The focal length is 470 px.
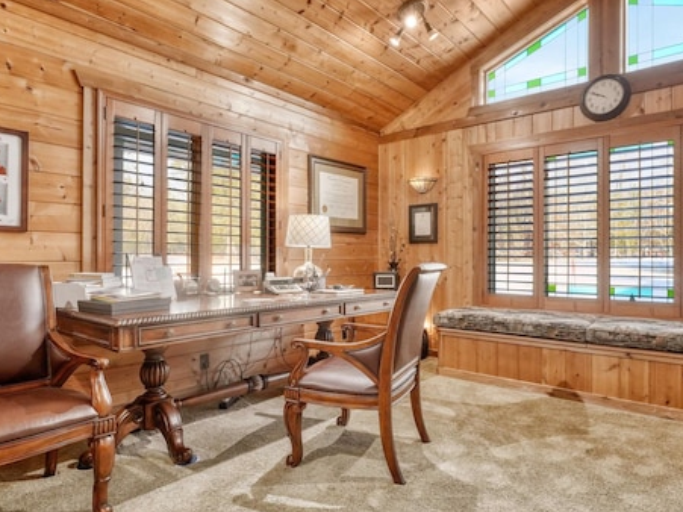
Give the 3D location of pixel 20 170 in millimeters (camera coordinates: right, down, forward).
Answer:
(-1719, -458, 2558)

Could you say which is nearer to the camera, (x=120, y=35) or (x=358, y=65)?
(x=120, y=35)

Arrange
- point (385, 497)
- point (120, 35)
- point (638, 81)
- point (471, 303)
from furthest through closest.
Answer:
point (471, 303)
point (638, 81)
point (120, 35)
point (385, 497)

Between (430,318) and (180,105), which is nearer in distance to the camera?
(180,105)

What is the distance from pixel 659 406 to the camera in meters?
3.03

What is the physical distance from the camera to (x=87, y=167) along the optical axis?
2.81 m

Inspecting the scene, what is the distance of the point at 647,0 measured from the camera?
3.74 meters

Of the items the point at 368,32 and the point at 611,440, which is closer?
the point at 611,440

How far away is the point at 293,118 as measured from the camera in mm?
4112

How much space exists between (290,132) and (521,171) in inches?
84.7

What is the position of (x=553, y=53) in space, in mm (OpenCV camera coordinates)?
(1903, -1809, 4156)

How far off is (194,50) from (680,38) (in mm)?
3651

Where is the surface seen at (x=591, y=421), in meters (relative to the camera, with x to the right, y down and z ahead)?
(1.58, 1.05, 2.91)

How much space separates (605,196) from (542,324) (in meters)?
1.26

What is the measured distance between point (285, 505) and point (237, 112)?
2.80m

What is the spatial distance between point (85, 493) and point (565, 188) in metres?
4.02

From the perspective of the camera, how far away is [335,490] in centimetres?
204

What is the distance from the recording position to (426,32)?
3917 millimetres

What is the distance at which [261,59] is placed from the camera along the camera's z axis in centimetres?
358

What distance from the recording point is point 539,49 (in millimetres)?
4248

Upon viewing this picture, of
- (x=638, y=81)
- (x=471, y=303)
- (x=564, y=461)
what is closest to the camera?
(x=564, y=461)

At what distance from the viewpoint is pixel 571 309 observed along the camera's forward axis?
402cm

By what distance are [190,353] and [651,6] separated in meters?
4.48
